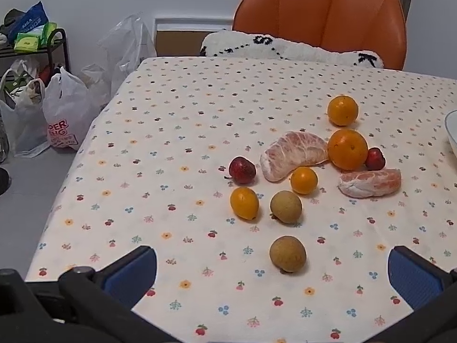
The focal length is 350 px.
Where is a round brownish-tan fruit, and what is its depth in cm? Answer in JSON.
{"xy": [286, 251], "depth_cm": 24.8}
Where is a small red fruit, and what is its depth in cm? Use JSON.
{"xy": [242, 170], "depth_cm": 32.2}
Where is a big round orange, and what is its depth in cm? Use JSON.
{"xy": [347, 147], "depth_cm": 35.0}
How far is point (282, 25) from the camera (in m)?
0.937
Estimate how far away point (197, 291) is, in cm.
23.1
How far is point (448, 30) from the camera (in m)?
1.444
